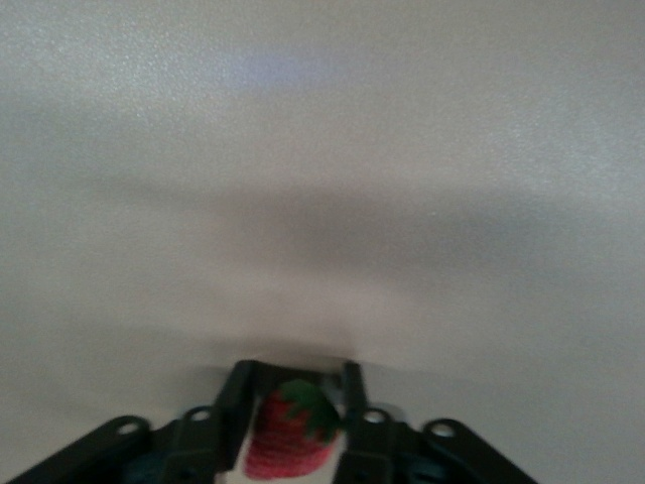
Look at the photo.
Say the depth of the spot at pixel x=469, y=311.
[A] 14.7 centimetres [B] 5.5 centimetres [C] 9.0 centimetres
A
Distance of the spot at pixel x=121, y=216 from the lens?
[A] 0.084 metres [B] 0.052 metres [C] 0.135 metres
C
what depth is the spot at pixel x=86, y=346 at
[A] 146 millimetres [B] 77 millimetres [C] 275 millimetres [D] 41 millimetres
A
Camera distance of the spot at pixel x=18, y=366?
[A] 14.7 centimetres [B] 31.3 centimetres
A
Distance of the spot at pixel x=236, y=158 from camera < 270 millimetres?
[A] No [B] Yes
B
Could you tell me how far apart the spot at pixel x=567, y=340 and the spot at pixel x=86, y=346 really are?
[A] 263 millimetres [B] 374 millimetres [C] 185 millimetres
C
